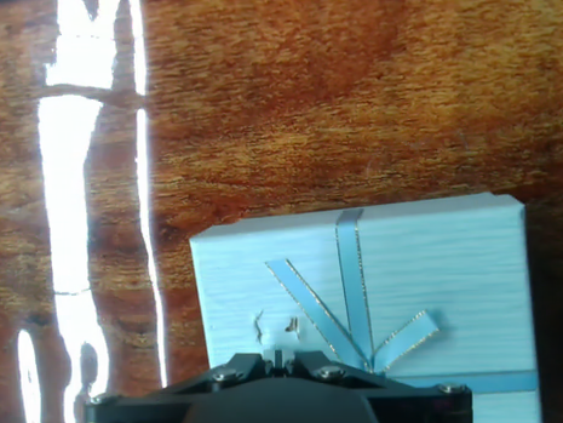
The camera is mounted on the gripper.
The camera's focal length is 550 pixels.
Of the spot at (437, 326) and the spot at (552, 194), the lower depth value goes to the spot at (437, 326).
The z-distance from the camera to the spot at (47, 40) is 34.0 cm.
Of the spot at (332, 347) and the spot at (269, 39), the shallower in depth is the spot at (332, 347).
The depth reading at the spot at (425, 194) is 31.1 cm.
